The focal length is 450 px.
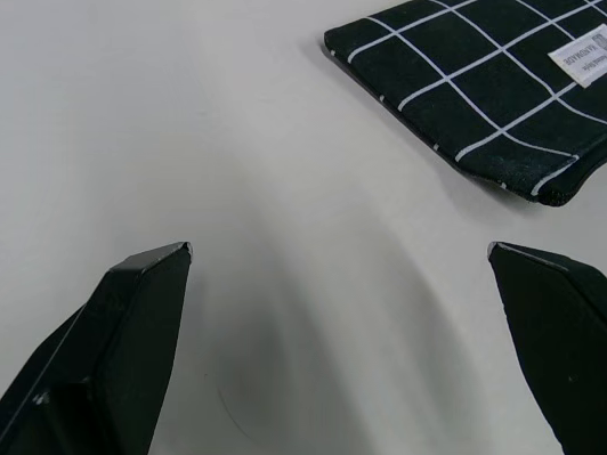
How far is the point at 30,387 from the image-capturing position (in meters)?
0.058

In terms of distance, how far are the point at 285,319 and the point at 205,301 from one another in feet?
0.081

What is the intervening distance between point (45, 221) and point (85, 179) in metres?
0.019

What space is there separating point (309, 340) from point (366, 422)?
28mm

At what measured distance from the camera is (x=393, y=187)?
0.567 feet

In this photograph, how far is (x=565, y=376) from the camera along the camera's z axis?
0.073 metres

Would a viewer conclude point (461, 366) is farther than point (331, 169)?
No

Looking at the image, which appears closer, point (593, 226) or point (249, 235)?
point (249, 235)

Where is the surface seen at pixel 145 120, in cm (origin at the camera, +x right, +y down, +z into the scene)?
(-5.9, -4.0, 16.7)

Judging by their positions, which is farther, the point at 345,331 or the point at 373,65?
the point at 373,65

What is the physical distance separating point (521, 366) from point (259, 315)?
0.244 ft

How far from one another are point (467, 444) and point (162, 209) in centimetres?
11.8

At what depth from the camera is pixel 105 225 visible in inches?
5.59

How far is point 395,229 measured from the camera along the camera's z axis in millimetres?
162

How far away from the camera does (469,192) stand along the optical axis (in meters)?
0.179

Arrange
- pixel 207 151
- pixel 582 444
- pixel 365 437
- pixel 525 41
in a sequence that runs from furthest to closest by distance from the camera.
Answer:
pixel 525 41, pixel 207 151, pixel 365 437, pixel 582 444

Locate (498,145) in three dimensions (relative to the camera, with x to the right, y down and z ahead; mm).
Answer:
(76, -32, 177)

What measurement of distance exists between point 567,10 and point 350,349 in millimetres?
222

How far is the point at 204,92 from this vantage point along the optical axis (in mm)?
181

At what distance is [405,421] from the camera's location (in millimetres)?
127

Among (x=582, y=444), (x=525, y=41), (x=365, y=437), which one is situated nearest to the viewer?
(x=582, y=444)

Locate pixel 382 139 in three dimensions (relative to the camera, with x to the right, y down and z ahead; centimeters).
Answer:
(3.3, -3.6, 18.6)

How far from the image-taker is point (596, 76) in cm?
21.0
